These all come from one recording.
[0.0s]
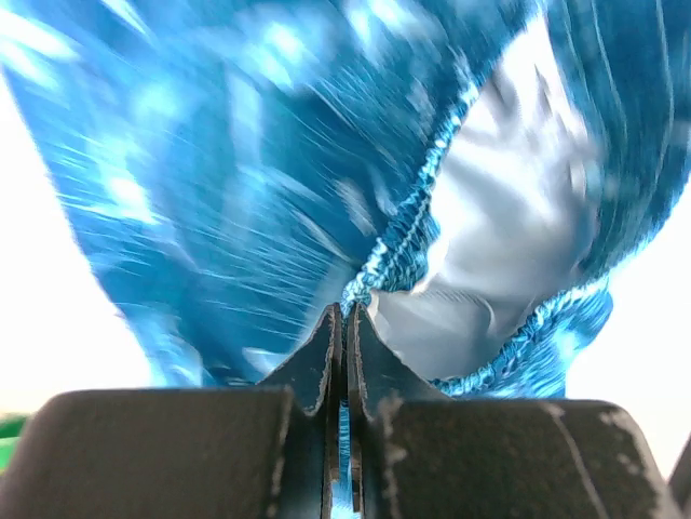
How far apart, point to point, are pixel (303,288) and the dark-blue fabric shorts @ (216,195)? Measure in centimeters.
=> 5.7 centimeters
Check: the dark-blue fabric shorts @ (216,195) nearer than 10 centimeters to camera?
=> no
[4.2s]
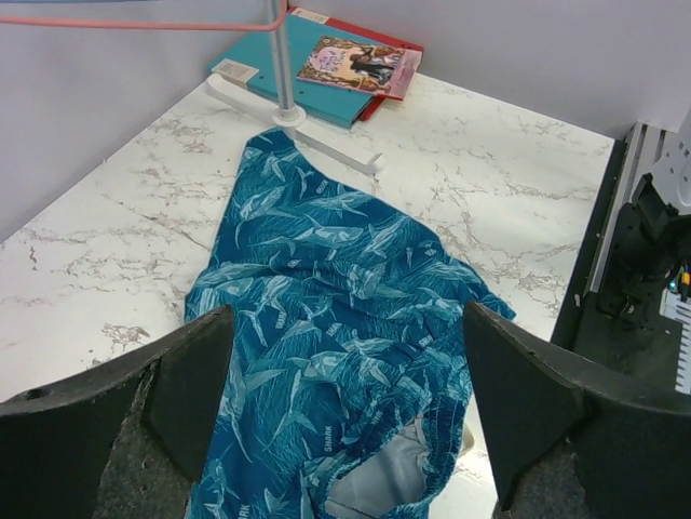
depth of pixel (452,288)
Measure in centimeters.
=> 51.5 centimeters
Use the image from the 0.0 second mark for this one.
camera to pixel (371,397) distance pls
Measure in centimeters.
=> 7.2 centimeters
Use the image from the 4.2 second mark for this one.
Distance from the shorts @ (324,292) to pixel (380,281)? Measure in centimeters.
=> 6.9 centimeters
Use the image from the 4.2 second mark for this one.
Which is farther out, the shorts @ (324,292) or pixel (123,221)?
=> pixel (123,221)
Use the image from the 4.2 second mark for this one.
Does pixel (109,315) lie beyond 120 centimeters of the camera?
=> no
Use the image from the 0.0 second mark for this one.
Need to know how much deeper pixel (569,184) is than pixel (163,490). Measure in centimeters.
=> 15.3 centimeters
